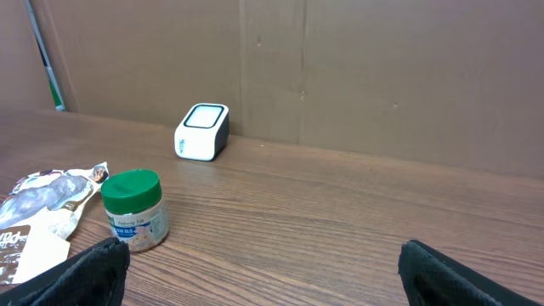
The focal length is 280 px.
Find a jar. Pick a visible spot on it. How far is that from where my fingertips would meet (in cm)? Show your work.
Where the fingertips would meet: pixel (268, 253), depth ≈ 9.5 cm
Jar: pixel (134, 204), depth ≈ 31.0 cm
Forward = object depth - fingertip depth = 31.0 - 9.5 = 21.5 cm
Right of the fingertips ≈ -15.2 cm
Down from the fingertips ≈ 2.5 cm
Distance = sqrt(forward^2 + right^2 + down^2) = sqrt(21.5^2 + (-15.2)^2 + 2.5^2) = 26.4 cm
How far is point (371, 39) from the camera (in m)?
0.521
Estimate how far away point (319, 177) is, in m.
0.515
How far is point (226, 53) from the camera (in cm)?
63.8
